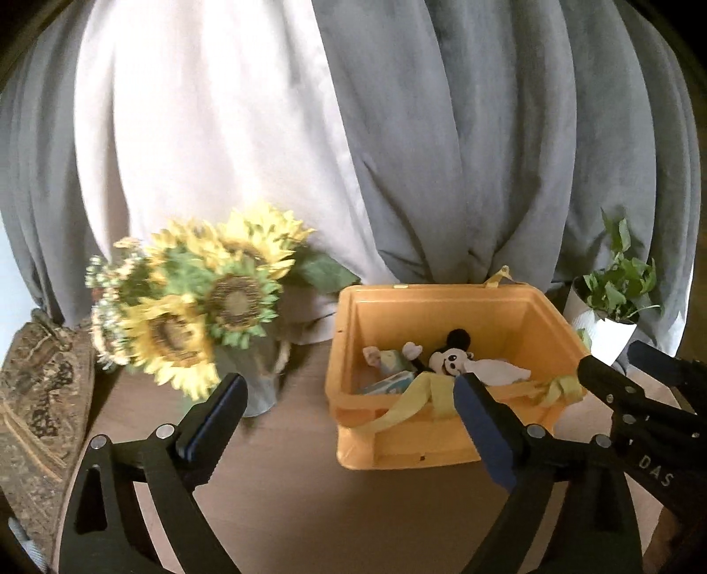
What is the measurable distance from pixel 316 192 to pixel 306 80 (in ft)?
0.55

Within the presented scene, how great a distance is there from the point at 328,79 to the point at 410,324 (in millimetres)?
380

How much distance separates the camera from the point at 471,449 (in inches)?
10.60

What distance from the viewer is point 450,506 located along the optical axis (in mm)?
223

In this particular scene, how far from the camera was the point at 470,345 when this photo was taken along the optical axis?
381mm

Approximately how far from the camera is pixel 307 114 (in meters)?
0.28

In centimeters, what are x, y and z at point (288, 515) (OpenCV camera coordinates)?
(-6.9, 24.2, 22.7)

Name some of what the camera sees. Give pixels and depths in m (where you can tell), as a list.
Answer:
- white tissue [499,370]: 0.325 m
- blue tissue pack [387,382]: 0.289 m
- green plant [613,315]
- orange plastic bin [446,446]: 0.265 m
- Mickey Mouse plush [449,358]: 0.340 m
- woven mat [40,398]

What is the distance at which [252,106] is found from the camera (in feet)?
0.85

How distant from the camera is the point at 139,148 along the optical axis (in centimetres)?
25.3

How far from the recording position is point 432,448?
0.27m

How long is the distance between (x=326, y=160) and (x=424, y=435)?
346 millimetres

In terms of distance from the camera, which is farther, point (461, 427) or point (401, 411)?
point (461, 427)

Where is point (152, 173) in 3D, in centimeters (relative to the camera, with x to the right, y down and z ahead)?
(-27.9, -17.8, 27.5)

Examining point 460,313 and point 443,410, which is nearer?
point 443,410

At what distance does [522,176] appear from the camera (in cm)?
31.7

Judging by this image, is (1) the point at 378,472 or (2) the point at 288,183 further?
(2) the point at 288,183

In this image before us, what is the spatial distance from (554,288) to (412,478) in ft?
1.50
